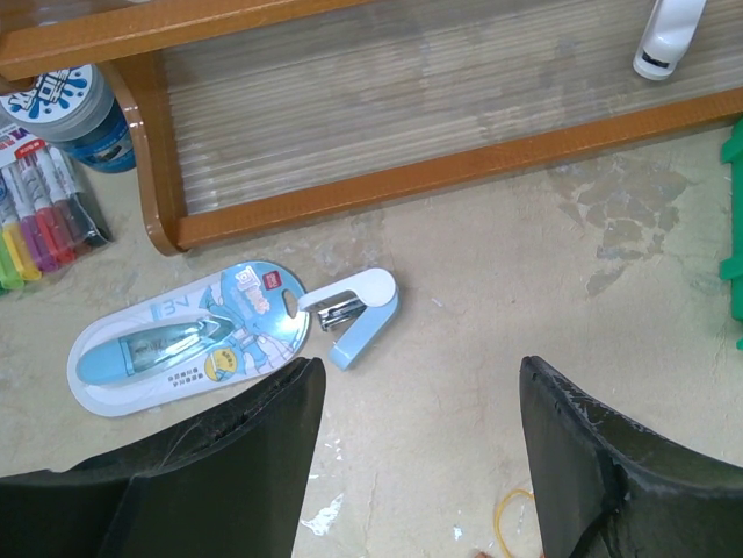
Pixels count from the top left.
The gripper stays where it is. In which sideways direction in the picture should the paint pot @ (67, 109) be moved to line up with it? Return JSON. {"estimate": "right"}
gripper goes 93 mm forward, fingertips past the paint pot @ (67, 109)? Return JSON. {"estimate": false}
